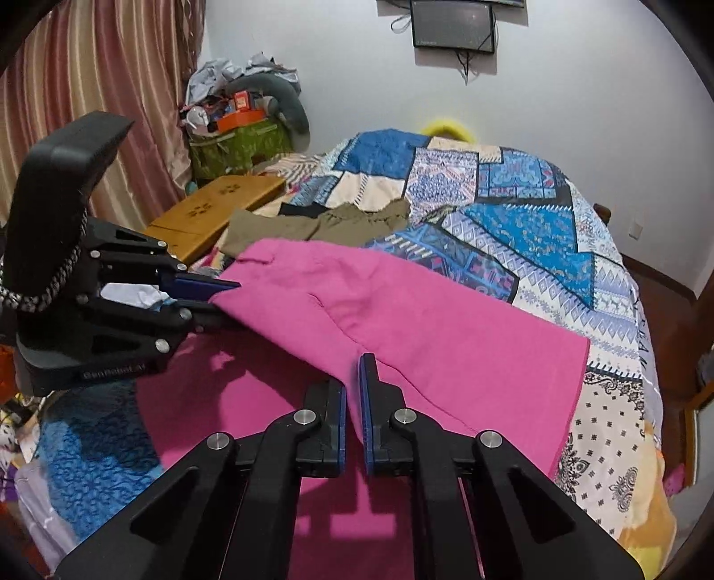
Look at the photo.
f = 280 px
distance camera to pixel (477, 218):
0.346 m.
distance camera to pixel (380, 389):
0.095 m.
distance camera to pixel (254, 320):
0.138 m.
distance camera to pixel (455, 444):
0.069 m.
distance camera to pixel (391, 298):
0.206 m.
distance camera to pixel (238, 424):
0.146 m.
